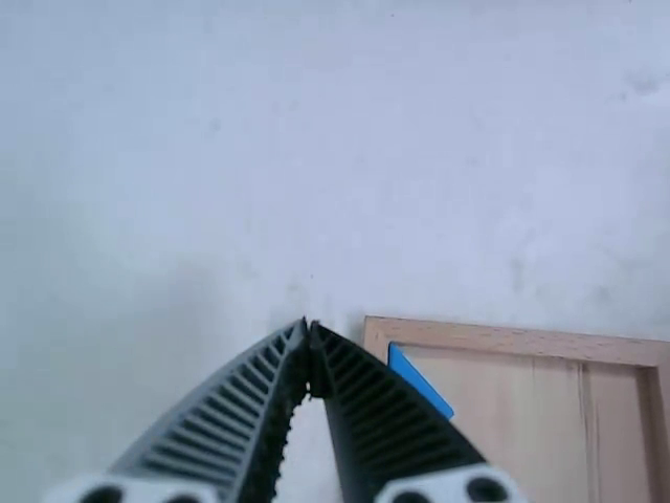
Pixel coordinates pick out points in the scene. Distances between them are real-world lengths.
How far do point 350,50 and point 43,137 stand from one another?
13.5 centimetres

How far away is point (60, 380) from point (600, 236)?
21.0cm

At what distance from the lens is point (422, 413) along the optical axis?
95mm

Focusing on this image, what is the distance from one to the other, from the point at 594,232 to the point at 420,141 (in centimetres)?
7.7

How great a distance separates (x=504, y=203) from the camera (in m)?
0.19

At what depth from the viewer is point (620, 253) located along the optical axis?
187 mm

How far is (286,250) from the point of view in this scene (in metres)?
0.18

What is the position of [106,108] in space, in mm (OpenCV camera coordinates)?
(-92, -58, 203)

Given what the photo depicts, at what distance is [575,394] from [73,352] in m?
0.18

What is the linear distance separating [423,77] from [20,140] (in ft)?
0.56

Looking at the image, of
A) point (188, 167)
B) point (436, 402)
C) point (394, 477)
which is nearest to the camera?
point (394, 477)

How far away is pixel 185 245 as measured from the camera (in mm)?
185

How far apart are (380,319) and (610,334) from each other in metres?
0.09

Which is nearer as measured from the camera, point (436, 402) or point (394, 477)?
point (394, 477)

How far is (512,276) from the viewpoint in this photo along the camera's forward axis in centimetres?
18.4

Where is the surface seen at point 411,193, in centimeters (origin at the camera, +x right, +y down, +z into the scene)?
(3.6, -2.1, 19.3)

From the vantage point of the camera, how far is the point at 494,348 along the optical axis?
0.555ft

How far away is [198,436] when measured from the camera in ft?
0.29

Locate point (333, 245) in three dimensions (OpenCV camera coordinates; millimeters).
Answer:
(4, 0, 186)

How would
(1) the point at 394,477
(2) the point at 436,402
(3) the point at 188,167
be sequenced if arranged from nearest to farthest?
(1) the point at 394,477 < (2) the point at 436,402 < (3) the point at 188,167

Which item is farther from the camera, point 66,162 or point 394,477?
point 66,162

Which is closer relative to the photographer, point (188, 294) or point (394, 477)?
point (394, 477)

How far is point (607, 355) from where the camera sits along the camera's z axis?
0.556 ft
